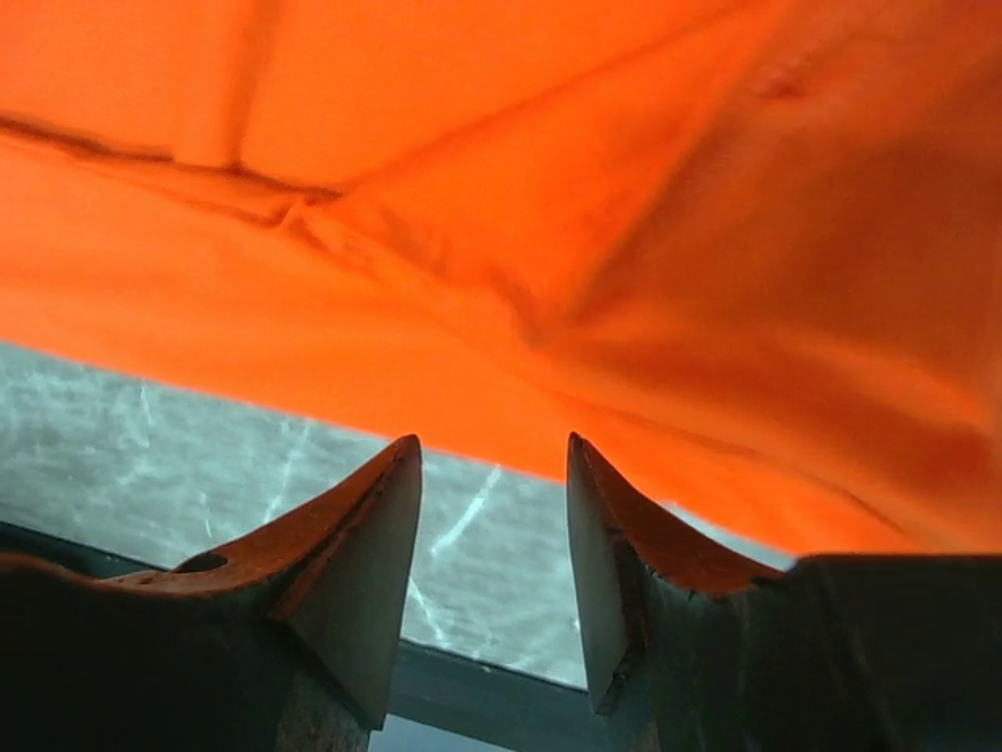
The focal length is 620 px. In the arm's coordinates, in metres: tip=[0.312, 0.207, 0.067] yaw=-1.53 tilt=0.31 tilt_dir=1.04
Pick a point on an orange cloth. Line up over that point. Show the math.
Orange cloth: at (691, 234)
Spot straight below the gripper: (535, 343)
Error right in the picture ≈ 0.039 m
Error up in the picture ≈ 0.036 m
Picture right, in the arm's axes = (cos(yaw), sin(yaw)) = (cos(-1.53), sin(-1.53)) = (0.041, -0.999)
Picture up, in the arm's axes = (-sin(yaw), cos(yaw)) = (0.999, 0.041)
Move = error right × picture right + error up × picture up = 0.039 × (0.041, -0.999) + 0.036 × (0.999, 0.041) = (0.038, -0.037) m
New position = tip + move = (0.312, 0.207) + (0.038, -0.037) = (0.350, 0.170) m
Length of the move = √(0.038² + (-0.037)²) = 0.053 m
Lined up before the move (within 0.02 m)? 0.053 ≥ 0.02, so no
